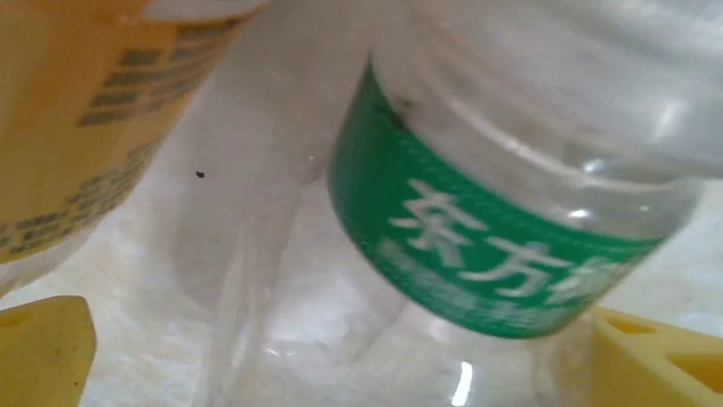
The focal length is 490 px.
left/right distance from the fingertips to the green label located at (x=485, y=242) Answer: 1.0 inches to the right.
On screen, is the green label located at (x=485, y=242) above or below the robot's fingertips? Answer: Above.
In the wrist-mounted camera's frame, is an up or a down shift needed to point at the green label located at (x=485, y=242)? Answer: Up.
